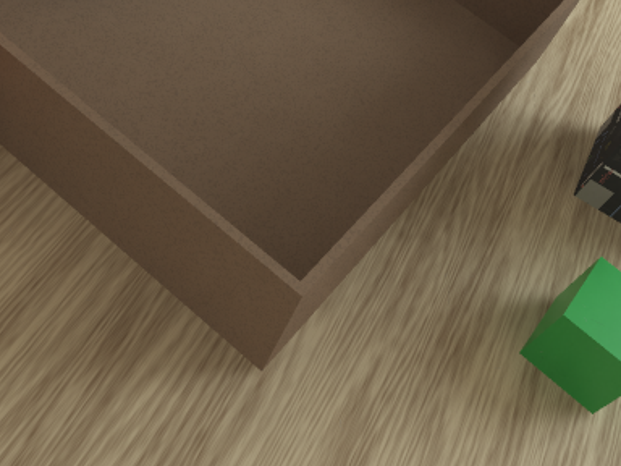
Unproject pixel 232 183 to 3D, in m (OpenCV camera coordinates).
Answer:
(-0.040, -0.026, 0.404)

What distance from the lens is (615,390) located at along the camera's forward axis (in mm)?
371

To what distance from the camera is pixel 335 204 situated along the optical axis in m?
0.41

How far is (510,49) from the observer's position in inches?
20.35

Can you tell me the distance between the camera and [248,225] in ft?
1.29

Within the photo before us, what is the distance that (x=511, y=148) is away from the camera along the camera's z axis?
0.47 m

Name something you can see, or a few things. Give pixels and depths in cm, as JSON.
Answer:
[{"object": "block", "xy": [600, 337], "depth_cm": 36.1}]

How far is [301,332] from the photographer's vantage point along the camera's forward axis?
375 millimetres

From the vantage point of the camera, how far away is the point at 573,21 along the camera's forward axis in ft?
1.82

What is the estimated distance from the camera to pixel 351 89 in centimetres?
46.0
